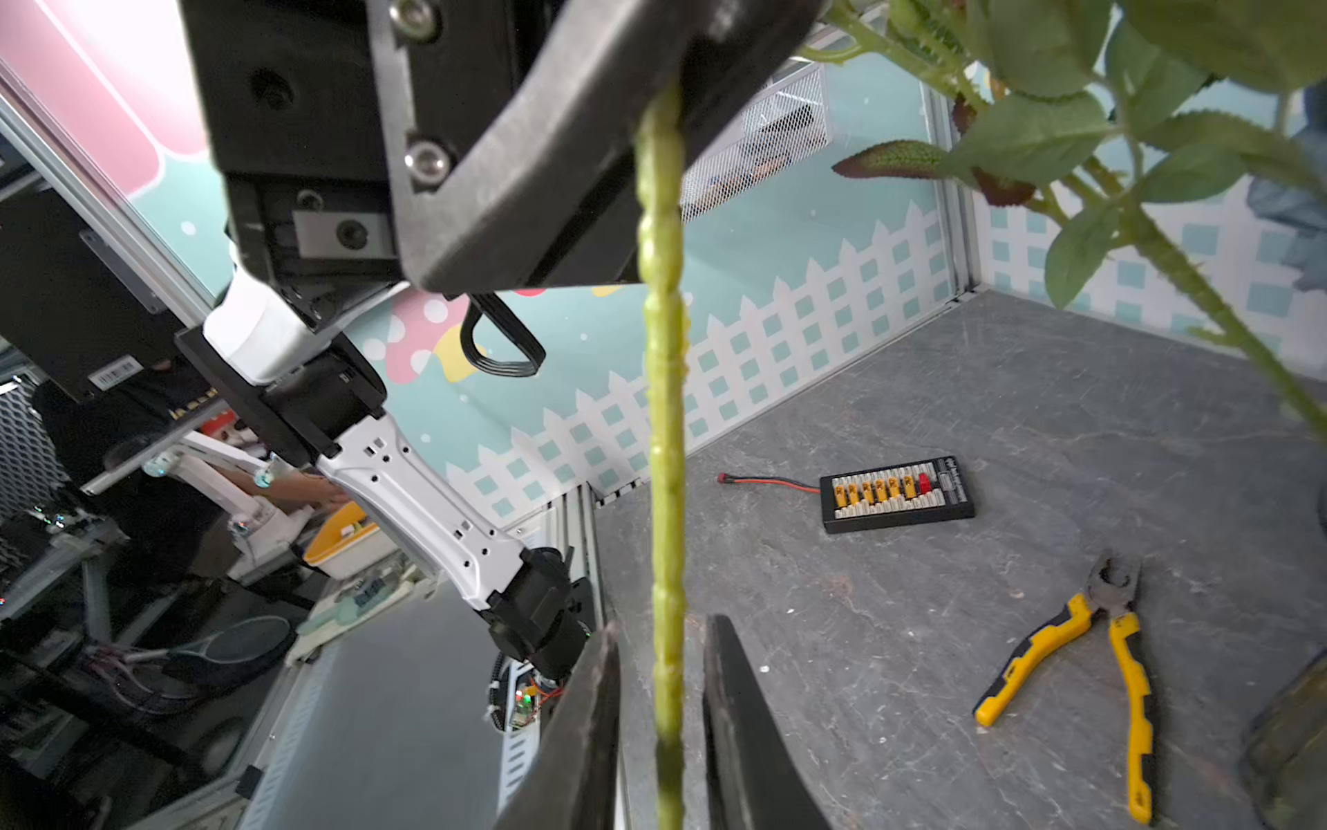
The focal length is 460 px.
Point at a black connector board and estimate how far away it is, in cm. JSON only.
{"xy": [919, 491], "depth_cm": 49.1}
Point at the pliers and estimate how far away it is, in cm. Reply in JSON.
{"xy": [1108, 592], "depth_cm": 35.2}
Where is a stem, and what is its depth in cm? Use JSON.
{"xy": [1154, 246], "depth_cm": 15.9}
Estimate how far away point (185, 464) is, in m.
1.081
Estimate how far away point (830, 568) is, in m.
0.489
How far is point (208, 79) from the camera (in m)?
0.082
